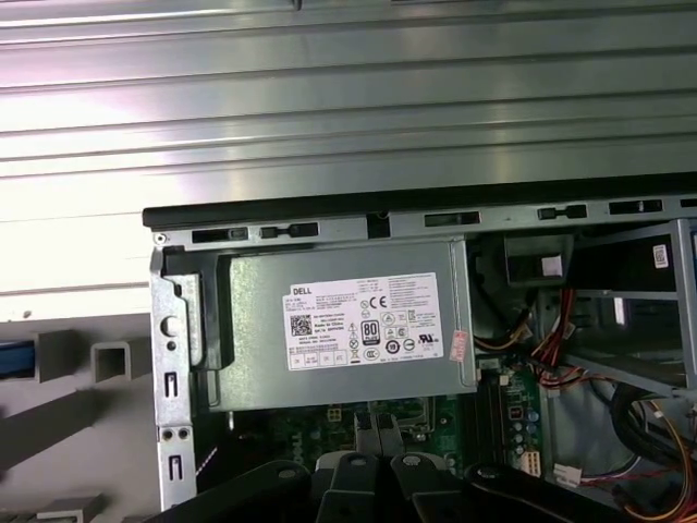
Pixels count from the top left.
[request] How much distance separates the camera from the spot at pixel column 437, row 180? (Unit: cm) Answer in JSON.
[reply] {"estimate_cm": 38.1}
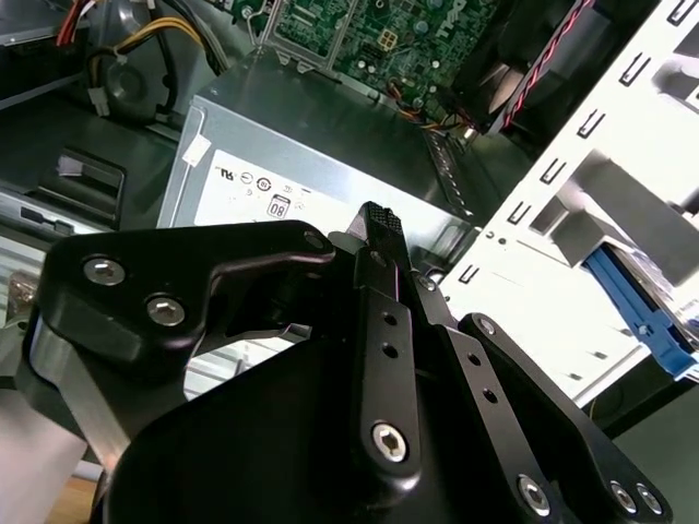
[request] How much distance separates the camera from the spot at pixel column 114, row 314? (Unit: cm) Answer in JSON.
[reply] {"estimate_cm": 6.6}
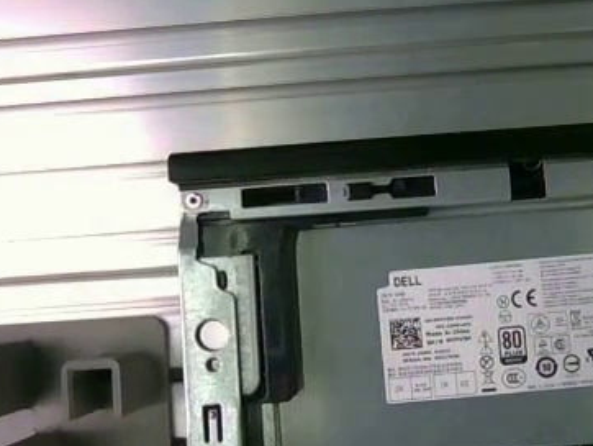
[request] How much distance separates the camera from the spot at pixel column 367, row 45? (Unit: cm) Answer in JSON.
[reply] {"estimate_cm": 37.9}
